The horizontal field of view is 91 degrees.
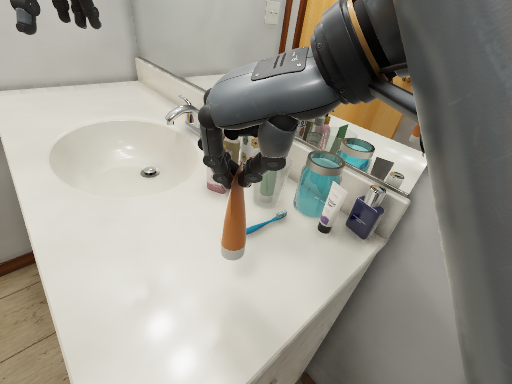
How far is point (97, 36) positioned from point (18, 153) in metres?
0.69

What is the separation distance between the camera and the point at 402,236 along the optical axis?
0.52 meters

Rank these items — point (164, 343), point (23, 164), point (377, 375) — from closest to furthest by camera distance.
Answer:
point (164, 343) < point (23, 164) < point (377, 375)

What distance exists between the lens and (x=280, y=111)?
17.4cm

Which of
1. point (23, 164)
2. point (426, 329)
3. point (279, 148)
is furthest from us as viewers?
point (23, 164)

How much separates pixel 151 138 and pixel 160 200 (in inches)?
16.83

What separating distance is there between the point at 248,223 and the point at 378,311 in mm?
419

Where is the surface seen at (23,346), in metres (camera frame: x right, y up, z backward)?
(-0.962, -0.639, -1.038)

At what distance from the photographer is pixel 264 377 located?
0.40 m

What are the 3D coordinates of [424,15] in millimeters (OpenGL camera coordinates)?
(48, 50, -71)

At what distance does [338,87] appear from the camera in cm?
15.8

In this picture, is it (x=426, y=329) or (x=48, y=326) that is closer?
(x=426, y=329)

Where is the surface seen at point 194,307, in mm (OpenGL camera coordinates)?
(-91, -171, -371)

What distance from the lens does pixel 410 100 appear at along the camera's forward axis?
123 millimetres

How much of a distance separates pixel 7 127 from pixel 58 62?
437 mm

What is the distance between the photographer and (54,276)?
385mm

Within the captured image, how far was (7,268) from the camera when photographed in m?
1.26

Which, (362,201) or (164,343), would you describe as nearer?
(164,343)

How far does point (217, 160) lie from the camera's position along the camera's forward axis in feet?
0.75

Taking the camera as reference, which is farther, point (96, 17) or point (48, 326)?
point (48, 326)

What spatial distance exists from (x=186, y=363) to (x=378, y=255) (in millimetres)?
462

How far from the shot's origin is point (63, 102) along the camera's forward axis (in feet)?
3.00

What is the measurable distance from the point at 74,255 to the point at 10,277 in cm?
130.1
